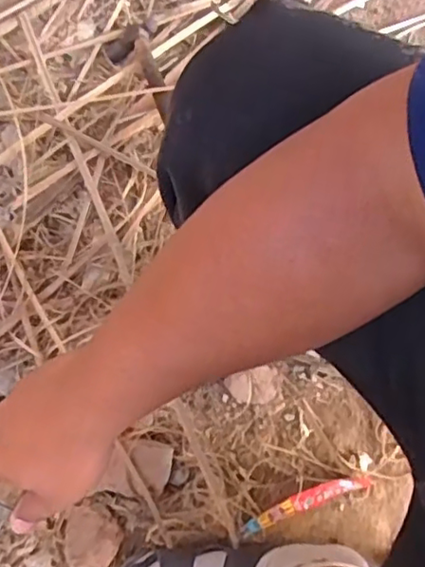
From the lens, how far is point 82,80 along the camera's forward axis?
0.779 meters

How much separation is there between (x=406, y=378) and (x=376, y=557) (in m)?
0.412

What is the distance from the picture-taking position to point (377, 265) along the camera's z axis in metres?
0.276

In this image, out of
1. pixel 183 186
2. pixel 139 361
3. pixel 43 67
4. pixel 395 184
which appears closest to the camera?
pixel 395 184

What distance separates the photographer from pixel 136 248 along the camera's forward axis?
0.738 m

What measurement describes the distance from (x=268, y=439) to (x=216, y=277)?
473mm

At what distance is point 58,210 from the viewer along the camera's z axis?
2.442 feet

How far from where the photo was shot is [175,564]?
0.657 meters

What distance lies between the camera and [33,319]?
2.351 ft

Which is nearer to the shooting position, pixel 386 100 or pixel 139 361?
pixel 386 100

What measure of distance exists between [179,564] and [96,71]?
1.981 feet

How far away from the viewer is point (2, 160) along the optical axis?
0.756 metres

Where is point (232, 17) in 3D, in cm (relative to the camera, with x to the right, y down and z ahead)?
(2.7, -35.6, 78.0)

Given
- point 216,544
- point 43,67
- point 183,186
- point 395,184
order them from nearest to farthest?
point 395,184, point 183,186, point 216,544, point 43,67

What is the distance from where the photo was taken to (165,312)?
0.309m

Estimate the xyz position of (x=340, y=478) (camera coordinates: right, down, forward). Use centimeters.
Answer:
(14.3, 21.6, 70.4)

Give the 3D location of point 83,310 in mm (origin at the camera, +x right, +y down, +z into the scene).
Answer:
(-153, 29, 715)

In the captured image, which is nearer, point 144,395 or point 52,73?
point 144,395

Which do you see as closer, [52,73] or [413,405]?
[413,405]

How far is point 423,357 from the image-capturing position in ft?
1.166

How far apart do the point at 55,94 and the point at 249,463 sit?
0.514 metres

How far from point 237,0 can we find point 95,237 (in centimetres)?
37.2

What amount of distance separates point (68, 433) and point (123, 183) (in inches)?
16.84
